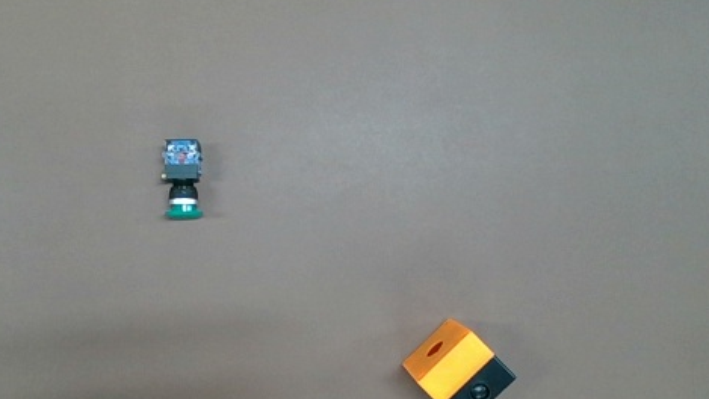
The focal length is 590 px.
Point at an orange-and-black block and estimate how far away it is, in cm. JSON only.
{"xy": [457, 369], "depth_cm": 55.8}
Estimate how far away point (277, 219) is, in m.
0.619
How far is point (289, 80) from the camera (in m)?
0.604
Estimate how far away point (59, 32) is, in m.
0.600
